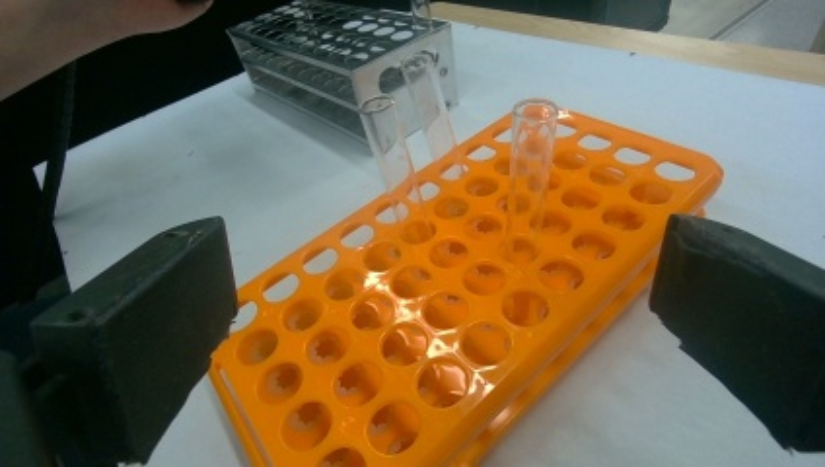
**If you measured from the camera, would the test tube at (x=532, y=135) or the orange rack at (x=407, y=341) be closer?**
the test tube

